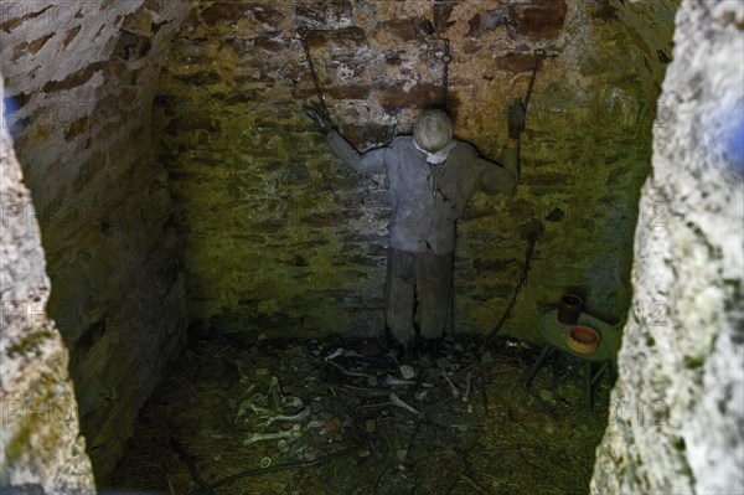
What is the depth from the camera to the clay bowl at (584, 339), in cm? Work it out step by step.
Edge pixels: (565, 339), (599, 339)
Real size across the line of sight ~ 19.5 cm
Size in the image = 599 - 565 = 34 px
Focal length ~ 640 px
Distance = focal length * real size / size in the image = 640 * 19.5 / 34 = 367.1 cm
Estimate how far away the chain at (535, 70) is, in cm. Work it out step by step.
Edge pixels: (542, 49), (526, 109)
Real size across the line of sight ~ 34.2 cm
Size in the image = sqrt((542 - 526)**2 + (109 - 49)**2) = 62 px
Distance = focal length * real size / size in the image = 640 * 34.2 / 62 = 353.0 cm
